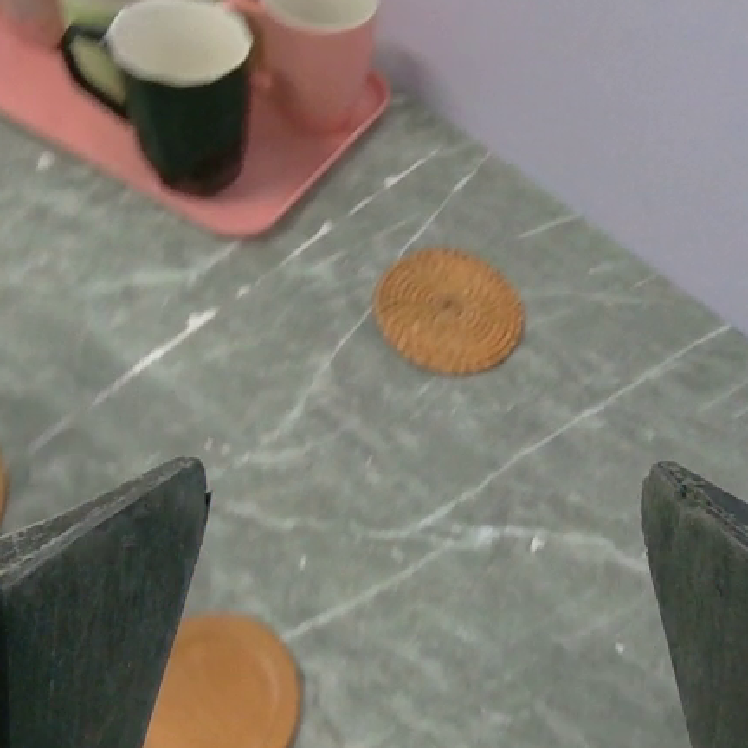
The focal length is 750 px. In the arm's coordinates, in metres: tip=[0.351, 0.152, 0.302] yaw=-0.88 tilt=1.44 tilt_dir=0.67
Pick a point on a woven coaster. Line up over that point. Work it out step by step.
Woven coaster: at (449, 310)
Spot straight below the gripper: (339, 711)
Gap right in the image ~ 0.055 m
Gap up in the image ~ 0.264 m
Image right, in the arm's axes = (cos(yaw), sin(yaw)) = (cos(-0.88), sin(-0.88)) = (0.637, -0.771)
Image up, in the arm's axes = (-sin(yaw), cos(yaw)) = (0.771, 0.637)
Move = gap right * image right + gap up * image up = 0.055 * (0.637, -0.771) + 0.264 * (0.771, 0.637) = (0.239, 0.126) m
Goal = tip + move = (0.351, 0.152) + (0.239, 0.126) = (0.590, 0.278) m
Length of the move = sqrt(0.239**2 + 0.126**2) = 0.270 m
Lined up already (within 0.02 m)? 0.270 >= 0.02, so no
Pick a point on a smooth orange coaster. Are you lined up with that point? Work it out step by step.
Smooth orange coaster: at (222, 707)
Spot straight below the gripper: (339, 711)
Gap right in the image ~ -0.060 m
Gap up in the image ~ -0.001 m
Image right, in the arm's axes = (cos(yaw), sin(yaw)) = (cos(-0.88), sin(-0.88)) = (0.637, -0.771)
Image up, in the arm's axes = (-sin(yaw), cos(yaw)) = (0.771, 0.637)
Move = gap right * image right + gap up * image up = -0.060 * (0.637, -0.771) + (-0.001) * (0.771, 0.637) = (-0.039, 0.046) m
Goal = tip + move = (0.351, 0.152) + (-0.039, 0.046) = (0.312, 0.198) m
Length of the move = sqrt((-0.039)**2 + 0.046**2) = 0.060 m
Lined up (within 0.02 m)? 0.060 >= 0.02, so no
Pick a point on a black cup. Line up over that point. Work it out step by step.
Black cup: at (179, 92)
Spot straight below the gripper: (339, 711)
Gap right in the image ~ -0.129 m
Gap up in the image ~ 0.322 m
Image right, in the arm's axes = (cos(yaw), sin(yaw)) = (cos(-0.88), sin(-0.88)) = (0.637, -0.771)
Image up, in the arm's axes = (-sin(yaw), cos(yaw)) = (0.771, 0.637)
Move = gap right * image right + gap up * image up = -0.129 * (0.637, -0.771) + 0.322 * (0.771, 0.637) = (0.166, 0.305) m
Goal = tip + move = (0.351, 0.152) + (0.166, 0.305) = (0.517, 0.457) m
Length of the move = sqrt(0.166**2 + 0.305**2) = 0.347 m
Lined up already (within 0.02 m)? 0.347 >= 0.02, so no
